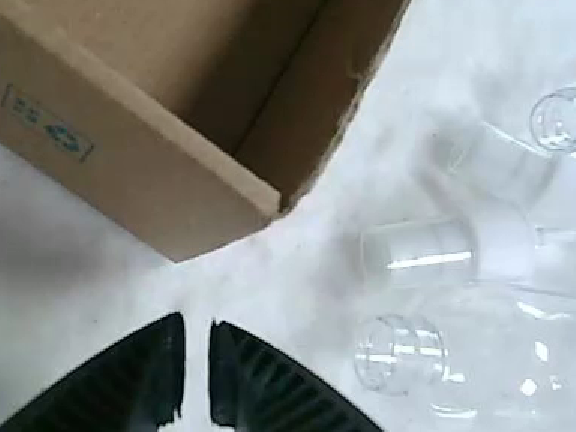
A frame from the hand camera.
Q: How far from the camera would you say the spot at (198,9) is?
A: The camera is 191 millimetres from the spot at (198,9).
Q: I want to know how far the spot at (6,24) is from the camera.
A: About 112 millimetres.
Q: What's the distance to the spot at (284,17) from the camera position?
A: Somewhere near 204 millimetres.
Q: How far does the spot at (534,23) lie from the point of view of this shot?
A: 258 millimetres or so.
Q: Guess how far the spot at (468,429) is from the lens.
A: The spot at (468,429) sits about 208 millimetres away.
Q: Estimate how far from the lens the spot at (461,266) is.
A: It's about 196 millimetres away.
